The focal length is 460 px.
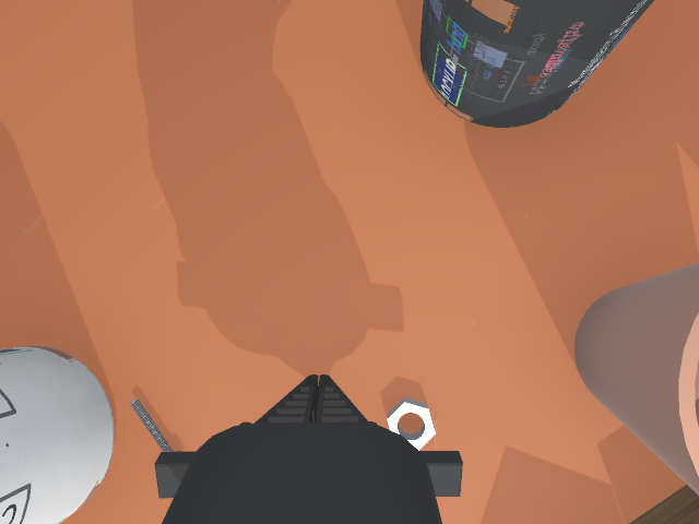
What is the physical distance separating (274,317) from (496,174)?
0.106 metres

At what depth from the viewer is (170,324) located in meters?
0.195

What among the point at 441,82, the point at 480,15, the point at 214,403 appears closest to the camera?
the point at 480,15

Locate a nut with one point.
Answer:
(415,408)

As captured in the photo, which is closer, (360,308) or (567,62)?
(567,62)

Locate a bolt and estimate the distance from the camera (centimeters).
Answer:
(151, 426), 18.8 centimeters

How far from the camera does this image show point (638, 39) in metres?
0.182

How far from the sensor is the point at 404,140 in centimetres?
18.9

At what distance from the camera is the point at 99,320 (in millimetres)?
199

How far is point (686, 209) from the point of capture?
0.575ft

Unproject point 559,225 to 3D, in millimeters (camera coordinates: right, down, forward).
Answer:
(82, -14, 180)

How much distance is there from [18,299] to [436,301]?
18.1 centimetres

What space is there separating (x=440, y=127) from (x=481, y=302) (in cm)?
7.3

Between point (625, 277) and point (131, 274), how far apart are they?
0.200m

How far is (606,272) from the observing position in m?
0.177

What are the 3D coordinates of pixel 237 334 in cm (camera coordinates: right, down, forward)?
(-4.6, 3.0, 19.1)

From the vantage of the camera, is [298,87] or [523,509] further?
[298,87]

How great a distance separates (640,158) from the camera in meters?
0.179

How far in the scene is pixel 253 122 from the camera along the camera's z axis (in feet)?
0.647
